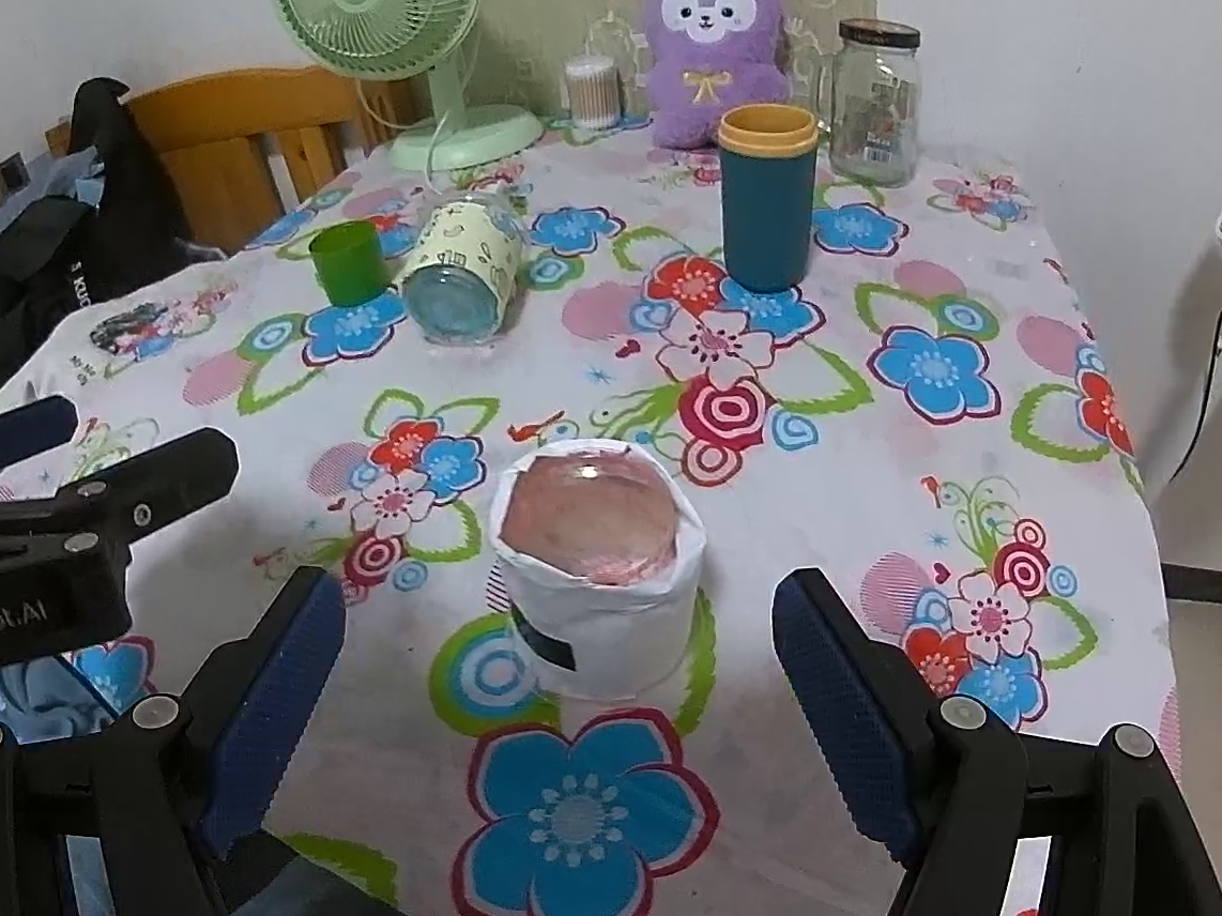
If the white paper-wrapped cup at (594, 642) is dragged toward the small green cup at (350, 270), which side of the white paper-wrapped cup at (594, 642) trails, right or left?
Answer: Right
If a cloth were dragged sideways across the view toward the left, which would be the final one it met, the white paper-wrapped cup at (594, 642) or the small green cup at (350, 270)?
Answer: The small green cup
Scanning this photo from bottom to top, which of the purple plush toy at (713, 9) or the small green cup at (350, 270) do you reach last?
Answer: The purple plush toy
